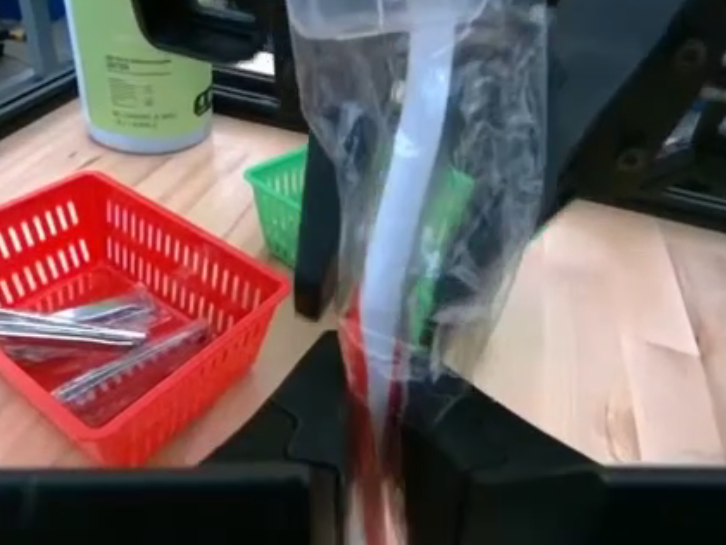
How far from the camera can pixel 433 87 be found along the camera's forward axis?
0.069 m

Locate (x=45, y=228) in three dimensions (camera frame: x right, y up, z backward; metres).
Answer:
(-0.173, 0.024, -0.289)

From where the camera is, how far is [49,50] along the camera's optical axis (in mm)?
2456

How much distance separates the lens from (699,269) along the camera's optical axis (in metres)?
0.425

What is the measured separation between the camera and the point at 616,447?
0.944ft

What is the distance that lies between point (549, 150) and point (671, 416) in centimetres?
27.5

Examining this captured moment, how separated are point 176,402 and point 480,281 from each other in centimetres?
18.1

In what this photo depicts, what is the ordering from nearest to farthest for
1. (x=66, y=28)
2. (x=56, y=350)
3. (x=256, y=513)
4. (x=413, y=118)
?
(x=256, y=513), (x=413, y=118), (x=56, y=350), (x=66, y=28)

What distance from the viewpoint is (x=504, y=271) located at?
0.256ft

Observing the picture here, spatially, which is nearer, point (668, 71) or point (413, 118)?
point (413, 118)

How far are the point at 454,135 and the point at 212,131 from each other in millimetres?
455

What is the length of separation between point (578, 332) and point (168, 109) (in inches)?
13.15

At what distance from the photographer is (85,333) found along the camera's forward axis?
0.866ft

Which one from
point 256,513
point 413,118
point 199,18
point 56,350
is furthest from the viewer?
point 56,350

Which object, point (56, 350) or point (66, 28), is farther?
point (66, 28)

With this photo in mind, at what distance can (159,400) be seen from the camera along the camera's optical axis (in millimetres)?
208

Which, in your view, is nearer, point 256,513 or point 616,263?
point 256,513

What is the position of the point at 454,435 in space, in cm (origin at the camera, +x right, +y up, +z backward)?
(1.1, -1.9, -6.8)

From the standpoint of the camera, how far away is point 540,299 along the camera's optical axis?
1.217 feet

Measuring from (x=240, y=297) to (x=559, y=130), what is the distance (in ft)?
0.689

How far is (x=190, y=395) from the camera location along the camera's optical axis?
0.764ft

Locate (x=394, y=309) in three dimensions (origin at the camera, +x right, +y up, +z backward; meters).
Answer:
(0.004, -0.005, -0.075)

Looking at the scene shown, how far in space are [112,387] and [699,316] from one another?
36.0cm
